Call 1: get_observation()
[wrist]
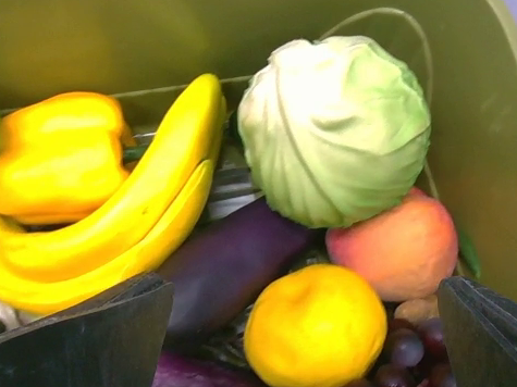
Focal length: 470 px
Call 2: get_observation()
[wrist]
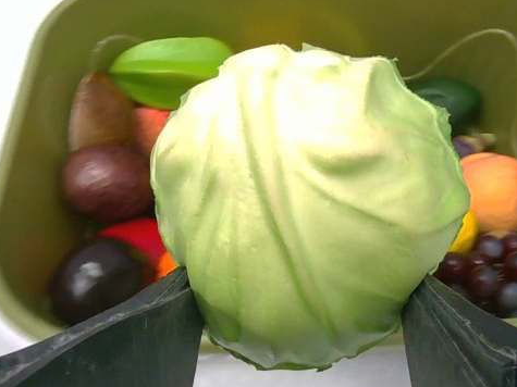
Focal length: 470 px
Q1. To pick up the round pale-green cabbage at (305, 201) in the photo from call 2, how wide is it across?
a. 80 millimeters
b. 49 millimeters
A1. a

